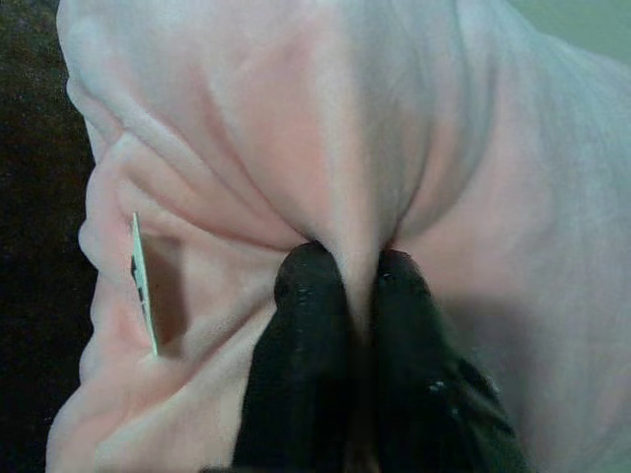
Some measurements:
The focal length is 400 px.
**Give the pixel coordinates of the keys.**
I can't see the keys here.

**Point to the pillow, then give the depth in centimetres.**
x=326, y=128, 7.7 centimetres

